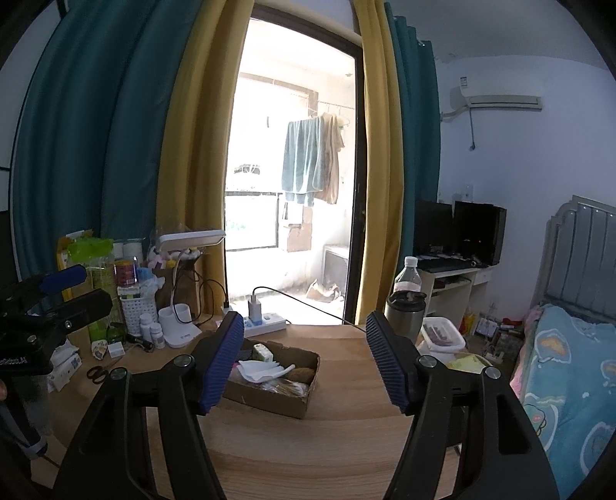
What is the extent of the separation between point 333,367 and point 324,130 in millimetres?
1712

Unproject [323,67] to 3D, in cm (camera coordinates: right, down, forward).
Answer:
(16.2, -161.4, 162.0)

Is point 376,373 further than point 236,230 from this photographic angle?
No

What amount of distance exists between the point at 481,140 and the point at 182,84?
2261 millimetres

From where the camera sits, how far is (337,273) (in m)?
2.306

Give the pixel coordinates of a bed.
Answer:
(569, 365)

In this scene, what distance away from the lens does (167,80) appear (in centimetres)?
57.1

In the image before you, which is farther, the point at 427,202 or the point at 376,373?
the point at 427,202

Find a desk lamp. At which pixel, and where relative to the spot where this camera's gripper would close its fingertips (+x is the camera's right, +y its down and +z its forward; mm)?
[191,240], offset (-220, -58, 293)

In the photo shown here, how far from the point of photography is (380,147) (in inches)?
39.56

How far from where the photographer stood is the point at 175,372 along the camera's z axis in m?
0.067

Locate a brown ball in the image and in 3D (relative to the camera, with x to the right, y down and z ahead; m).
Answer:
(298, 374), at (-0.011, 0.219, 0.383)

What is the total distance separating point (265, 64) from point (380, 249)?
69.84 inches

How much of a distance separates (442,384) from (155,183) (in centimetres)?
88.4

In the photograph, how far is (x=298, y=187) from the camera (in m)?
1.908

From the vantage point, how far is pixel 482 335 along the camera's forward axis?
1.635 metres

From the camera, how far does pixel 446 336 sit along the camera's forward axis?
51.3 centimetres

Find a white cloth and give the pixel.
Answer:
(261,371)

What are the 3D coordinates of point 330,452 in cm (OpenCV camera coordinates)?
(3.9, 30.6, 26.4)

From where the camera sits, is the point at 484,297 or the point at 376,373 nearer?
the point at 376,373

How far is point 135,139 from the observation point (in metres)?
0.581

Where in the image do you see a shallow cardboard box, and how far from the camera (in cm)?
[269, 400], 33.1 cm
